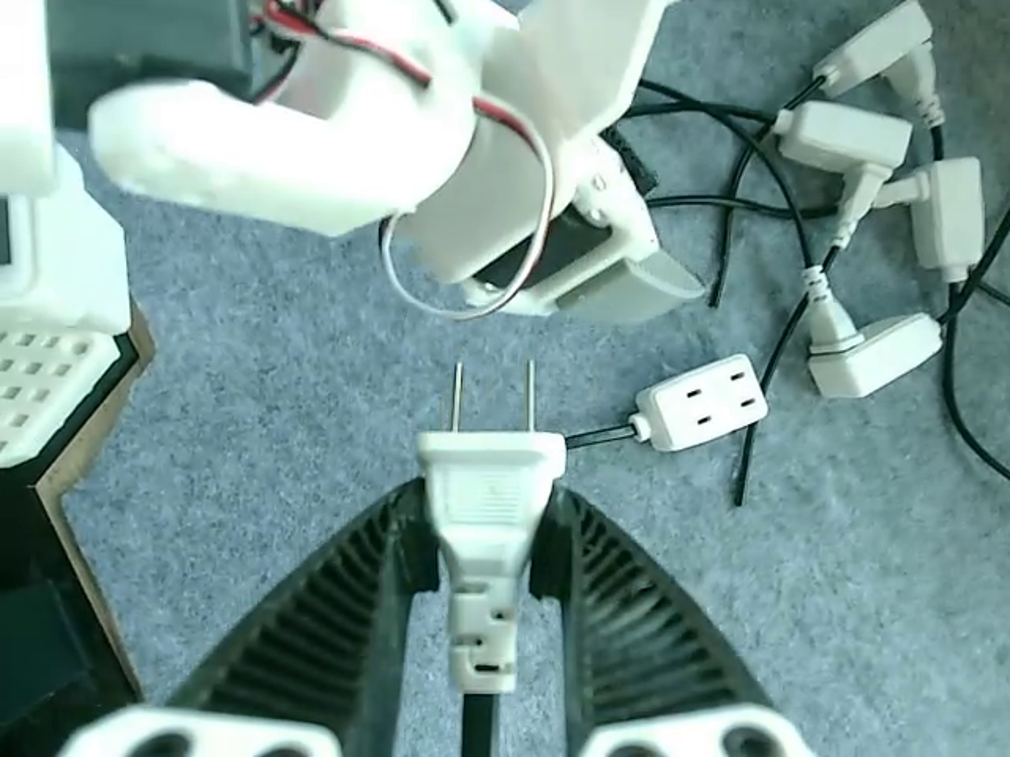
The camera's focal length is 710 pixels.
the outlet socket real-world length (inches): 2
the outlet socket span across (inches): 1
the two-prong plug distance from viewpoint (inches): 5
